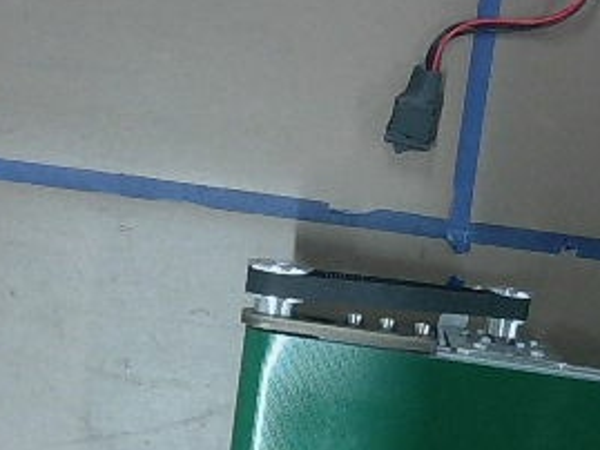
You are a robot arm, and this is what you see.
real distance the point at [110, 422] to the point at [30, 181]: 0.121 m
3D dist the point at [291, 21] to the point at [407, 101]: 0.065 m
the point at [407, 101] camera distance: 0.476 m
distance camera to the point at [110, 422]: 0.508 m
